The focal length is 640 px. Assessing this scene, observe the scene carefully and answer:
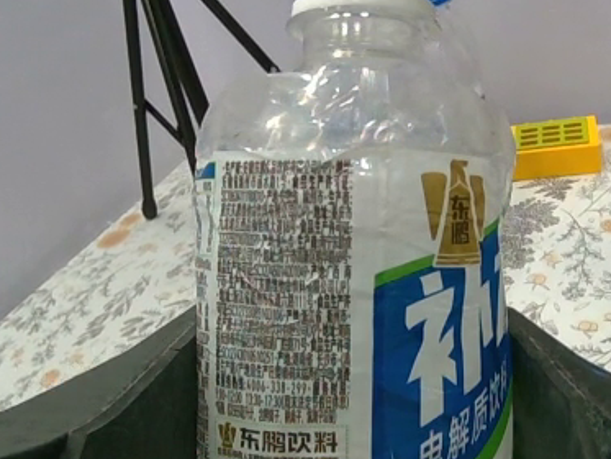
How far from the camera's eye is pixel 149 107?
721mm

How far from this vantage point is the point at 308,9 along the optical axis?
12.0 centimetres

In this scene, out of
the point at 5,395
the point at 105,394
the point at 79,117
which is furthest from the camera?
the point at 79,117

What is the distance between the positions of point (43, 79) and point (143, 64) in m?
0.140

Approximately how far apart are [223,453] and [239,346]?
0.060 ft

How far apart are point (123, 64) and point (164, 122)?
0.207 m

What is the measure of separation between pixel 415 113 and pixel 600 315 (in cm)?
41.4

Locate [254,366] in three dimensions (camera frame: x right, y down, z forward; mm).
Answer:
(-8, 22, 106)

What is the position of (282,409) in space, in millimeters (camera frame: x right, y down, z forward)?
(-4, 29, 104)

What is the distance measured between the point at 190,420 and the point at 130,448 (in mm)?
28

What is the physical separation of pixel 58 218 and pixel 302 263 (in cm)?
75.6

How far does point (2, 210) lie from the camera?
741 millimetres

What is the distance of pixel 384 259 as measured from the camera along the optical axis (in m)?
0.103

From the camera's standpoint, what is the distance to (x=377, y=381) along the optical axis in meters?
0.103

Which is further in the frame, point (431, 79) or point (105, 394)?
point (431, 79)

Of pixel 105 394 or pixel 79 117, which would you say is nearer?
pixel 105 394

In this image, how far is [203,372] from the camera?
0.373ft

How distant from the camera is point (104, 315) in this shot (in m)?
0.664

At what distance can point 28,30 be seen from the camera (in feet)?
2.503

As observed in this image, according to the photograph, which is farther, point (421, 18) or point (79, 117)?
point (79, 117)

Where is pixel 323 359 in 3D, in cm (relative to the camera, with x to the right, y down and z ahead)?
(0.3, 2.1, 10.3)

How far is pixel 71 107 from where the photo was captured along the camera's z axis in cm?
81.5

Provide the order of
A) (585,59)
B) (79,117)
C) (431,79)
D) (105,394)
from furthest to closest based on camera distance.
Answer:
(79,117)
(585,59)
(431,79)
(105,394)
